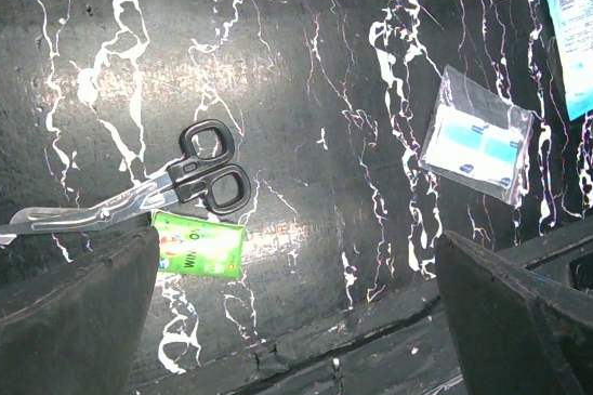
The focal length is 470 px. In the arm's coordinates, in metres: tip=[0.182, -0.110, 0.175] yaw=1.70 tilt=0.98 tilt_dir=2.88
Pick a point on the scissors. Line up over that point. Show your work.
Scissors: pixel (184, 184)
Where the gripper would land: (175, 212)
Gap right in the image ≈ 0.010 m
Gap up in the image ≈ 0.017 m
Image right, in the arm's axes = (cos(yaw), sin(yaw)) = (cos(1.70), sin(1.70)) = (-0.129, 0.992)
Image up, in the arm's axes = (-sin(yaw), cos(yaw)) = (-0.992, -0.129)
Move = gap right * image right + gap up * image up = 0.010 * (-0.129, 0.992) + 0.017 * (-0.992, -0.129) = (-0.018, 0.008) m
New position = tip + move = (0.182, -0.110) + (-0.018, 0.008) = (0.164, -0.102) m
Length of the move = sqrt((-0.018)^2 + 0.008^2) = 0.01970 m
Already lined up (within 0.02 m)? 0.01970 < 0.02, so yes
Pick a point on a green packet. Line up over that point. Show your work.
Green packet: pixel (200, 244)
Where the gripper would land: (175, 212)
Gap right in the image ≈ 0.015 m
Gap up in the image ≈ -0.019 m
Image right, in the arm's axes = (cos(yaw), sin(yaw)) = (cos(1.70), sin(1.70)) = (-0.129, 0.992)
Image up, in the arm's axes = (-sin(yaw), cos(yaw)) = (-0.992, -0.129)
Move = gap right * image right + gap up * image up = 0.015 * (-0.129, 0.992) + (-0.019) * (-0.992, -0.129) = (0.017, 0.017) m
New position = tip + move = (0.182, -0.110) + (0.017, 0.017) = (0.199, -0.093) m
Length of the move = sqrt(0.017^2 + 0.017^2) = 0.024 m
Already lined up (within 0.02 m)? 0.024 >= 0.02, so no
